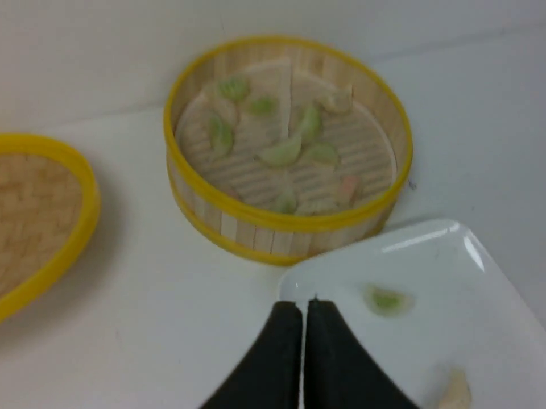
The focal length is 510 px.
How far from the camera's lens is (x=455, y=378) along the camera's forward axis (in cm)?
45.6

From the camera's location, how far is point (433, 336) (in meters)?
0.480

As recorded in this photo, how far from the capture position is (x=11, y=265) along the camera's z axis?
16.51 inches

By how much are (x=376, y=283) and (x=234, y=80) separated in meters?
0.275

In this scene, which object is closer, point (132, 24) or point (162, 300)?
point (162, 300)

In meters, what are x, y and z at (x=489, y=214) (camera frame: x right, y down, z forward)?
(0.257, 0.012, 0.602)

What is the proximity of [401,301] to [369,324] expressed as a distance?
4.5cm

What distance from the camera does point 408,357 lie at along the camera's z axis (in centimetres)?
46.3

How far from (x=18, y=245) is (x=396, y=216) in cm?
37.8

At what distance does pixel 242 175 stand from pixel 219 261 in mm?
87

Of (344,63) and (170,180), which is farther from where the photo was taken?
(344,63)

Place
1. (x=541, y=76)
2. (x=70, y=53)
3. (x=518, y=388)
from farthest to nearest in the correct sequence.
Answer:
(x=541, y=76) → (x=70, y=53) → (x=518, y=388)

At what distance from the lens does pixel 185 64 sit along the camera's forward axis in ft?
1.966

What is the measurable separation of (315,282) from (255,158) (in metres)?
0.142

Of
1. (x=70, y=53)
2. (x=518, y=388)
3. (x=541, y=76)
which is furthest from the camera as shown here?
(x=541, y=76)

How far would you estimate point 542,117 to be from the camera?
740mm

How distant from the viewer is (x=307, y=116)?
22.42 inches

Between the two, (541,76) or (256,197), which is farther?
(541,76)

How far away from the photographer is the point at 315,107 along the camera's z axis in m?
0.588

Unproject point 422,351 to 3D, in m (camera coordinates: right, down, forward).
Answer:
(0.138, 0.136, 0.469)

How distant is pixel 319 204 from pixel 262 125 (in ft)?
0.404

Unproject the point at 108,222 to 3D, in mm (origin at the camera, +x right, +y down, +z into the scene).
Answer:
(-161, 18, 514)

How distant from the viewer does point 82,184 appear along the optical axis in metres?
0.472
